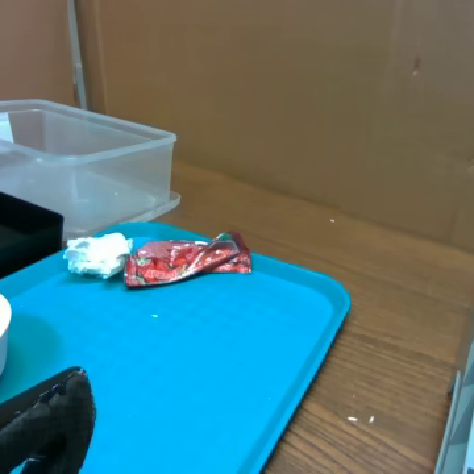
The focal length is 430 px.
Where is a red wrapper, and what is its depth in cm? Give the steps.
Location: (165, 262)
Edge pixels: (125, 267), (249, 251)
Apparent span = sqrt((249 - 125)^2 + (267 - 251)^2) = 125 px
Real span: about 13.2 cm
Distance = focal length * real span / apparent span = 430 * 13.2 / 125 = 45.4 cm
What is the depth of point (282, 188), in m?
0.74
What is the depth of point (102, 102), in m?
0.95
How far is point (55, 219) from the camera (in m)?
0.47
